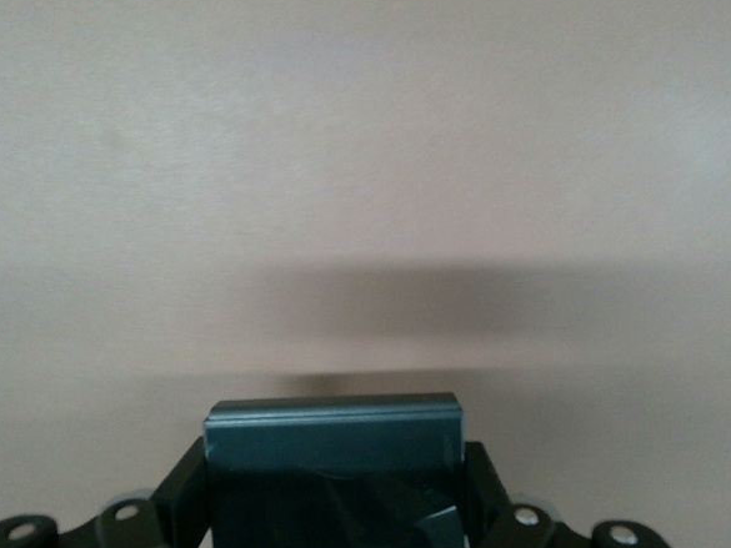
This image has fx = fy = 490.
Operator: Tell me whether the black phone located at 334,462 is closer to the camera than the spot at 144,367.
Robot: Yes.
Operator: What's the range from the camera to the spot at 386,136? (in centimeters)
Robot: I'd say 19.0cm.
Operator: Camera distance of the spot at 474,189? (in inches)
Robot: About 7.6in.
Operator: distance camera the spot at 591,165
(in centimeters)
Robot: Maybe 19.3cm.
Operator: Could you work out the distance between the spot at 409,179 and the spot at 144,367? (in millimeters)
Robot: Around 131mm, point to point.
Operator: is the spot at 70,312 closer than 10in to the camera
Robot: Yes.
